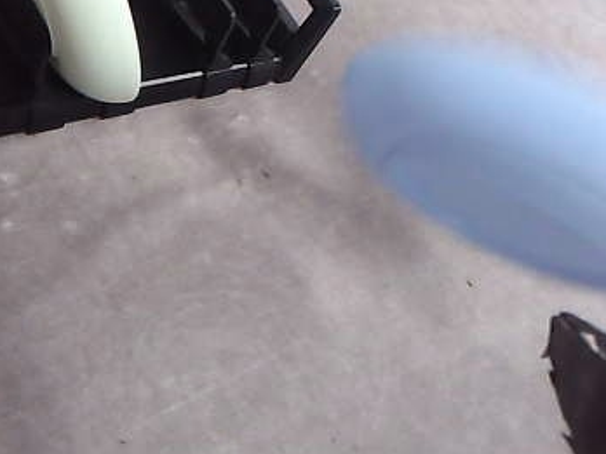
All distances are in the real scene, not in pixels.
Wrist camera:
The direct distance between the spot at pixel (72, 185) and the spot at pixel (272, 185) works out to 13.9 cm.
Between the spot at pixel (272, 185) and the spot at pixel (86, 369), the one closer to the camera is the spot at pixel (86, 369).
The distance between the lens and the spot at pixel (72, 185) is 45.6 cm.
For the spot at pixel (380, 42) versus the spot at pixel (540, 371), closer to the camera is the spot at pixel (540, 371).
